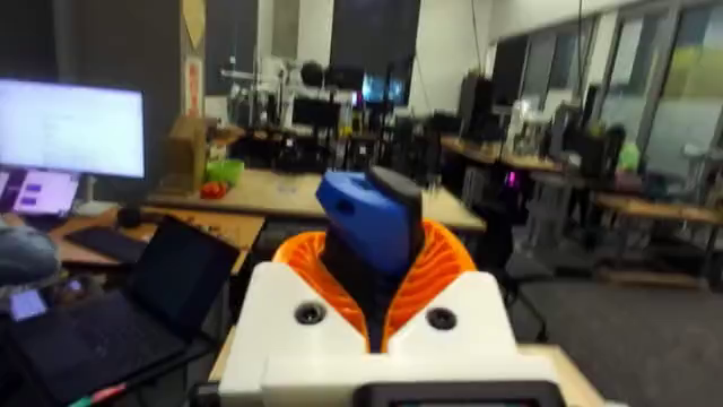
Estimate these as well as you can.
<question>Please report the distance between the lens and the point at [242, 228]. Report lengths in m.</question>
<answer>1.916 m or so.</answer>
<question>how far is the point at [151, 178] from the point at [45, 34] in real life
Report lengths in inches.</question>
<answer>42.9 in</answer>
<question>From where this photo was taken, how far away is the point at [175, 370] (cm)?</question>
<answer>Close to 79.0 cm.</answer>
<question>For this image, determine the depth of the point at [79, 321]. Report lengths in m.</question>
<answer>Approximately 0.878 m.</answer>
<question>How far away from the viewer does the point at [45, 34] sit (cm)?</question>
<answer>I'd say 239.2 cm.</answer>
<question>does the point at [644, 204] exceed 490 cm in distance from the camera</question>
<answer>No.</answer>
